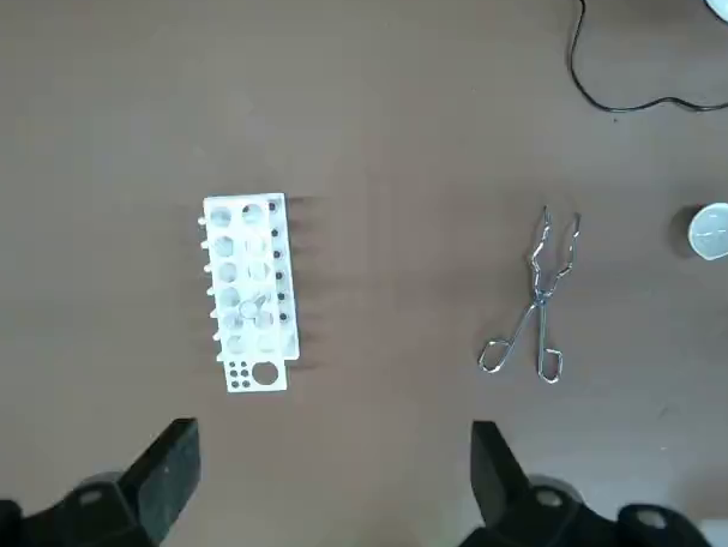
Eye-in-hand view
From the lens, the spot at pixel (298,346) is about 0.623 m away.
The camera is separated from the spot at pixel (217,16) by 0.541 m.
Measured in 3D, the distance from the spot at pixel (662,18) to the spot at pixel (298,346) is 0.585 m.
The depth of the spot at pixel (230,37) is 0.545 m.
